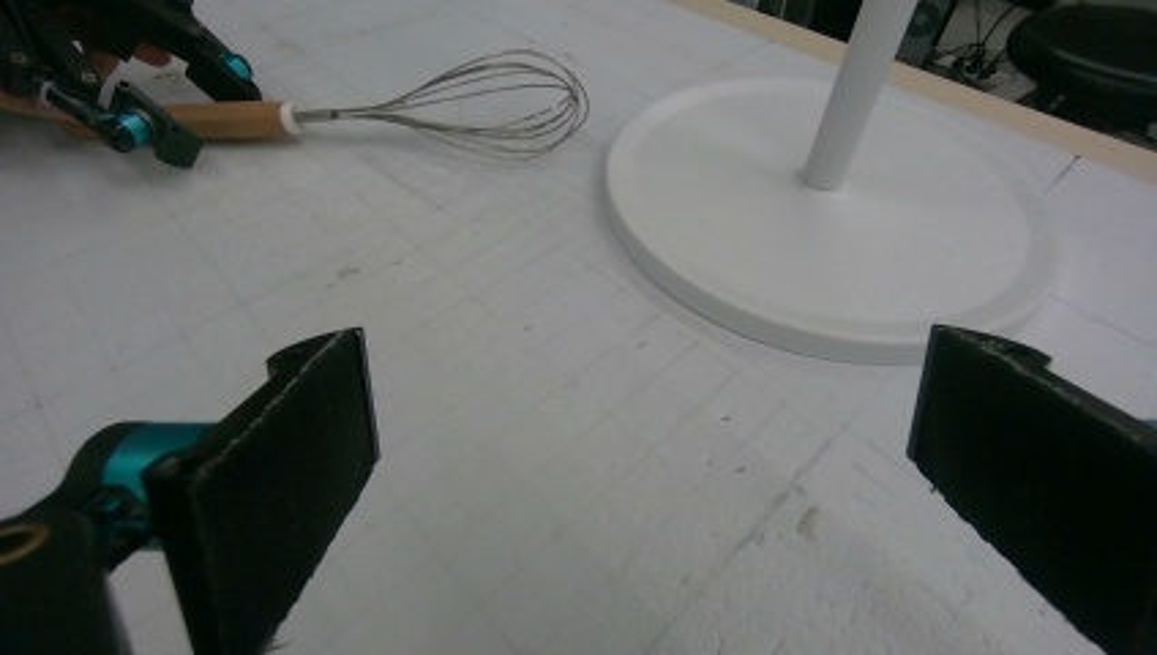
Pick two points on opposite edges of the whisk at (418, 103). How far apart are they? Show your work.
Real span ≈ 24.3 cm
Edges: (173, 103), (588, 103)
Apparent span = 588 - 173 = 415 px
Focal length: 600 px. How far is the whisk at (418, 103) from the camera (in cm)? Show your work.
Depth = focal length × real span / apparent span = 600 × 24.3 / 415 = 35.1 cm
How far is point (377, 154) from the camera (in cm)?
31.1
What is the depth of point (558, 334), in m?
0.227
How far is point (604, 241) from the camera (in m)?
0.265
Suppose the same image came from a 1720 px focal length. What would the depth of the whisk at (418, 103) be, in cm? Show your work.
Depth = focal length × real span / apparent span = 1720 × 24.3 / 415 = 100.7 cm
